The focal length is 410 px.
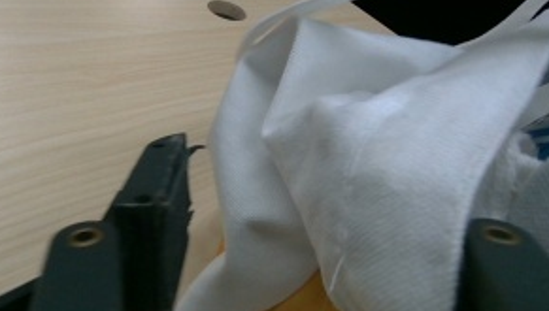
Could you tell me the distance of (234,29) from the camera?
478 millimetres

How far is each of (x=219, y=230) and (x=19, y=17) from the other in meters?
0.273

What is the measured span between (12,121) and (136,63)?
4.99 inches

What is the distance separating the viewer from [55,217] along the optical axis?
228mm

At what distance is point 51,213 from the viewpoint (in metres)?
0.229

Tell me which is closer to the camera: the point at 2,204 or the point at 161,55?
the point at 2,204

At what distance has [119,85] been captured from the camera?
0.330 metres

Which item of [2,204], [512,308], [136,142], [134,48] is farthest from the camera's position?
[134,48]

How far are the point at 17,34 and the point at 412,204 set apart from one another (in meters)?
0.365

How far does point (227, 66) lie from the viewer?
41.2cm

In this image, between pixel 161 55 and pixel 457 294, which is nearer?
pixel 457 294

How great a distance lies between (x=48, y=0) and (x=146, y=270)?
0.401 metres

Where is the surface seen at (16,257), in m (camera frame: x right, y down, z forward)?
(-0.136, 0.054, 0.205)

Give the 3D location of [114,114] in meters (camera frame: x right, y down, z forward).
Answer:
(-0.124, -0.032, 0.304)

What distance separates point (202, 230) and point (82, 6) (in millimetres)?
285

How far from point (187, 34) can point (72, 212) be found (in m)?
0.256

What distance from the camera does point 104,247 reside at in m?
0.067

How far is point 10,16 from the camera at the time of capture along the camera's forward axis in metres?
0.340

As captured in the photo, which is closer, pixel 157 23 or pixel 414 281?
pixel 414 281

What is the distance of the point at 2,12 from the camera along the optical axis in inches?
13.35

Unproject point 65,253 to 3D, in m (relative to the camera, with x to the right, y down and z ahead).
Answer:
(-0.034, 0.016, 0.065)

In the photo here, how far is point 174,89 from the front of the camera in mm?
353

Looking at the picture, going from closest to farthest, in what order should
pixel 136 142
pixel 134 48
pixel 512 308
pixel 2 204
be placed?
pixel 512 308 → pixel 2 204 → pixel 136 142 → pixel 134 48
